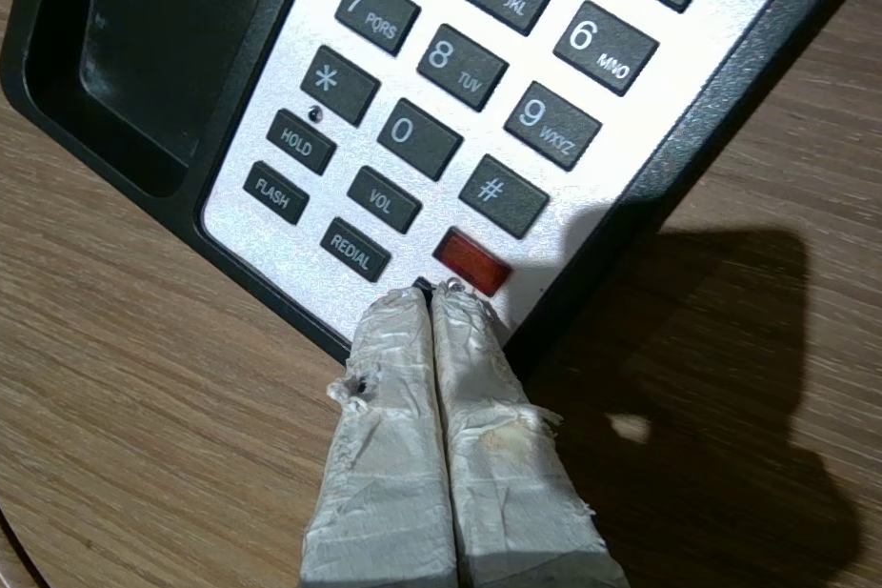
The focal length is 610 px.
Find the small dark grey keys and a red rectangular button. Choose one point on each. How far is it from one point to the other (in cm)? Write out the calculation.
Small dark grey keys: pixel (419, 144), depth ≈ 11.7 cm
Red rectangular button: pixel (471, 262), depth ≈ 11.9 cm
Offset in the image plane ≈ 2.5 cm
Depth offset = 11.9 − 11.7 = 0.2 cm
Straight-line distance = √(offset in the image plane² + depth offset²) = √(2.5² + 0.2²) = 2.5 cm
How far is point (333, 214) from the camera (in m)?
0.127
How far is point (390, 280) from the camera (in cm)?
12.6
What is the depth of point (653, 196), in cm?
10.5
